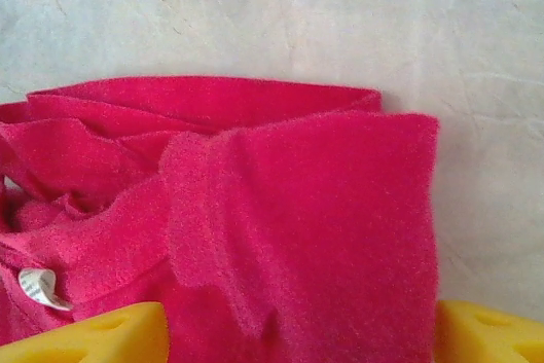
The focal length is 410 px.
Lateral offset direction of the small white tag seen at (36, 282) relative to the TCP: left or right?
left
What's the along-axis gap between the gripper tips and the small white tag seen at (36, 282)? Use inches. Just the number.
1.4
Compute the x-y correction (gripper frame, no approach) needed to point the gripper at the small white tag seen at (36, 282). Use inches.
left 3.5, then down 0.8
